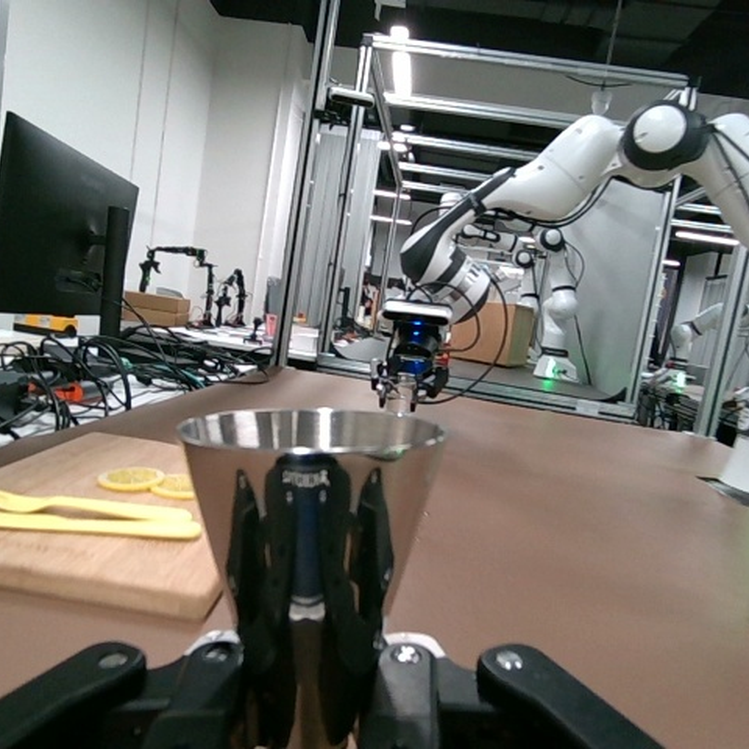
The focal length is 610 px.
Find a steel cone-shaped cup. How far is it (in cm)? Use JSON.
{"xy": [312, 495], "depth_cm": 9.2}
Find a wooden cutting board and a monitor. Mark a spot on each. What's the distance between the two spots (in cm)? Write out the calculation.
Wooden cutting board: at (149, 576), depth ≈ 38.2 cm
Monitor: at (63, 217), depth ≈ 112.7 cm
Offset across the image ≈ 60.5 cm
Depth offset = 112.7 − 38.2 = 74.5 cm
Straight-line distance = √(offset across the image² + depth offset²) = √(60.5² + 74.5²) = 96.0 cm
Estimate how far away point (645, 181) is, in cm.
92.6
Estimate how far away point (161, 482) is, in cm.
54.3
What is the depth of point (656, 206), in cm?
227.5
